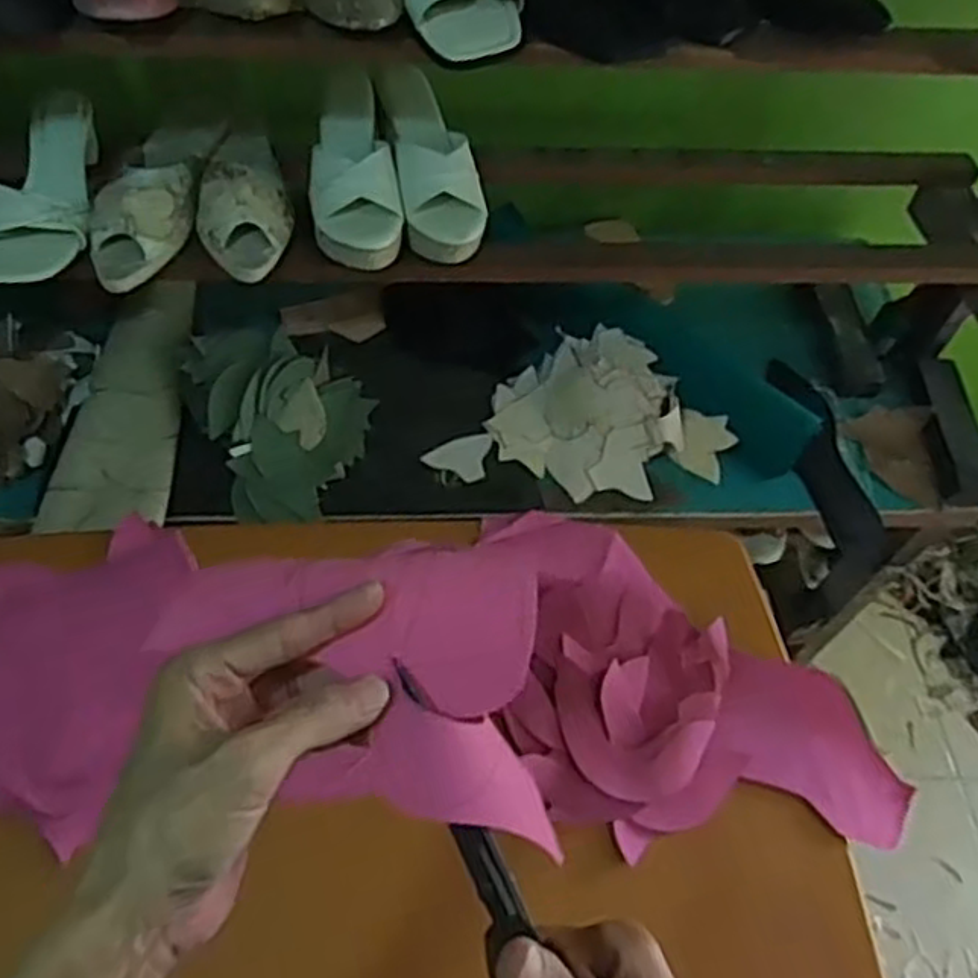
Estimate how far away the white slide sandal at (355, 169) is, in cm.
91.1
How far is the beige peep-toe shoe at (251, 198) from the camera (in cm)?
91.8
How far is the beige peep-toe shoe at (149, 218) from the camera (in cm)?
90.7
